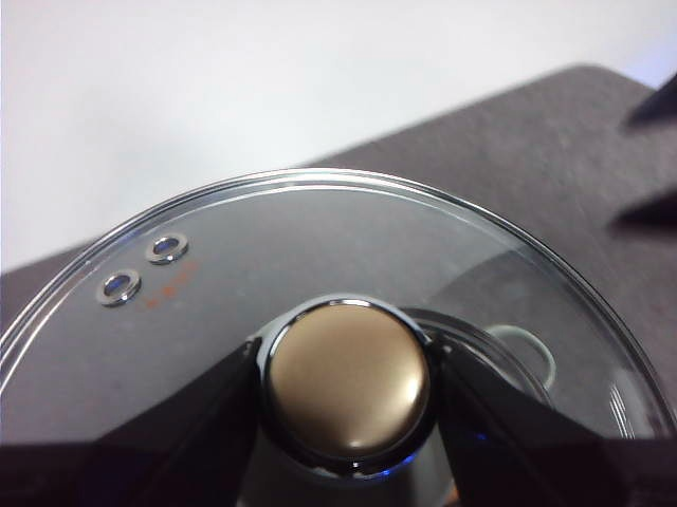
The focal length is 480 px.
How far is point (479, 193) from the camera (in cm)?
77.1
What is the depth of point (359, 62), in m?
0.787
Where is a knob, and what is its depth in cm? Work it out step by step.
Location: (347, 387)
Opposite edges: (346, 296), (346, 477)
Size in the image = 477 − 296 = 181 px
Real size ≈ 4.3 cm
Depth = focal length × real size ÷ size in the image = 480 × 4.3 ÷ 181 = 11.4 cm
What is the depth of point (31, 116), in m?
0.600
